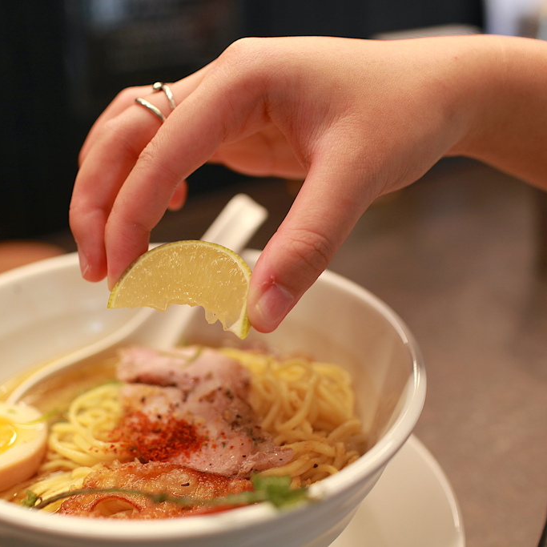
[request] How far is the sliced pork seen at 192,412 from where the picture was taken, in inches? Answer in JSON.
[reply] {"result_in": 11.5}
